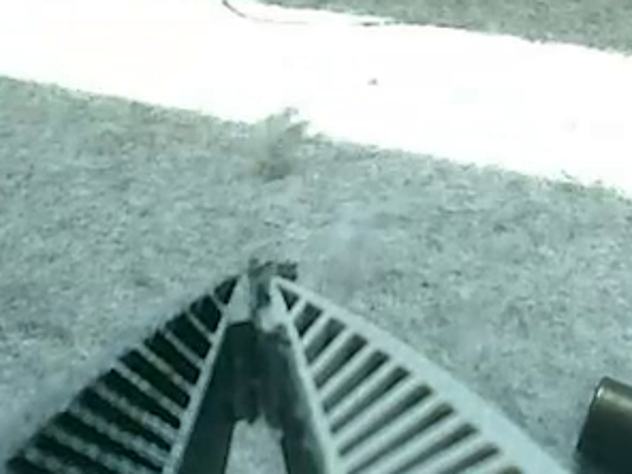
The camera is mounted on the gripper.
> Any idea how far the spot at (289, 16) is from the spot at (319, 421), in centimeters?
25.3 cm or so.
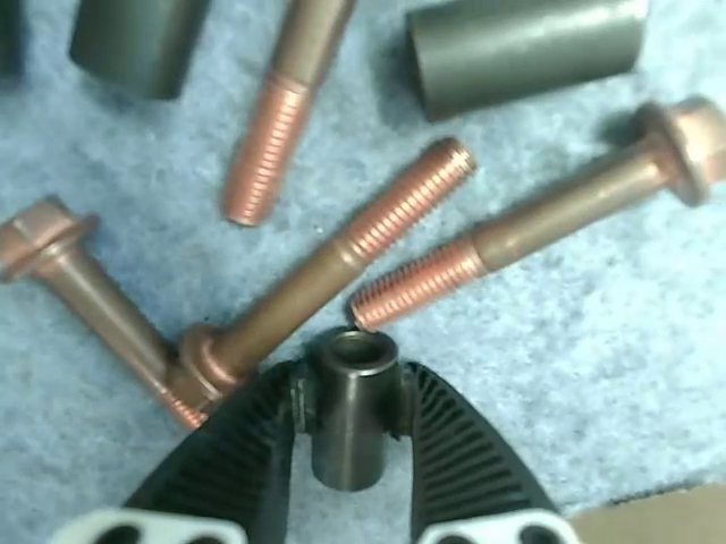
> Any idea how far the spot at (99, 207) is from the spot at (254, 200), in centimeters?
3.4 cm or so.
